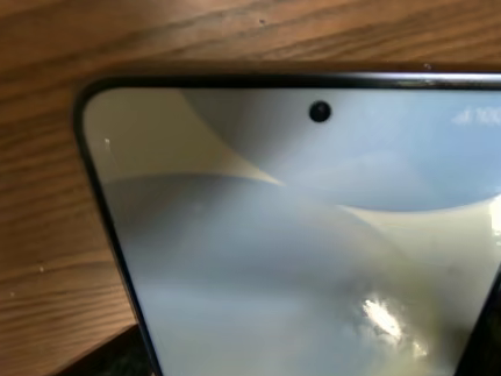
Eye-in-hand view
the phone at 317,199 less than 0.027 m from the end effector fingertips No.
